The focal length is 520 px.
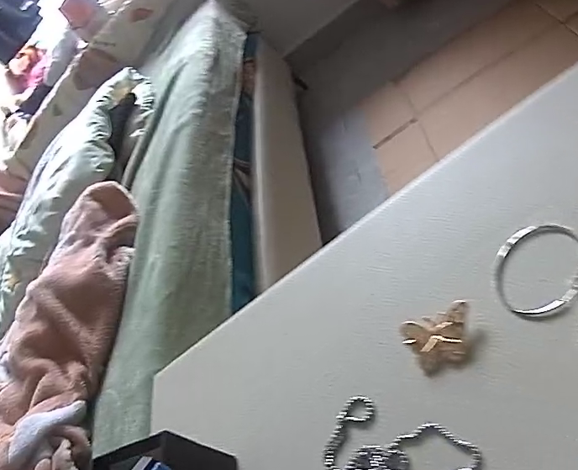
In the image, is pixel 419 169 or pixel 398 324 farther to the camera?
pixel 419 169

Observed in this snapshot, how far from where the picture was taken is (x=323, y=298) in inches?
13.79

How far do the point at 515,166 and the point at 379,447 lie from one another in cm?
18.0

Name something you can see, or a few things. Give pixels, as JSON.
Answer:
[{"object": "bangle", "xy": [541, 271]}]

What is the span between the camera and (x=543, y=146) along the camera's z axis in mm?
275

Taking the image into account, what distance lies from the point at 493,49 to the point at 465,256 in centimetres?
104.7

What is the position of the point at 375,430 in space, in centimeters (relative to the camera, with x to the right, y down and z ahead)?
(4.5, 10.5, 26.0)

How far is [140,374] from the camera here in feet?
1.62

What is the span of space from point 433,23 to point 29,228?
1.20 meters

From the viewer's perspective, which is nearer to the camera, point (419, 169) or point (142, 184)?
point (142, 184)

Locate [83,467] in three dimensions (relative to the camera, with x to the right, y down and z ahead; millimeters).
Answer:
(-225, 230, 472)

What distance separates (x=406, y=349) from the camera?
0.28 metres

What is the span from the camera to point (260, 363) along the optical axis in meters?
0.36

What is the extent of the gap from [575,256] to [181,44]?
130.6cm

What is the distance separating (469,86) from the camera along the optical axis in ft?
3.67

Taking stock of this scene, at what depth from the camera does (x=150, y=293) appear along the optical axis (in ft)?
1.93

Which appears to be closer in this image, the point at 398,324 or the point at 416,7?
the point at 398,324

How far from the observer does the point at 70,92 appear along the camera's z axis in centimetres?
180.4
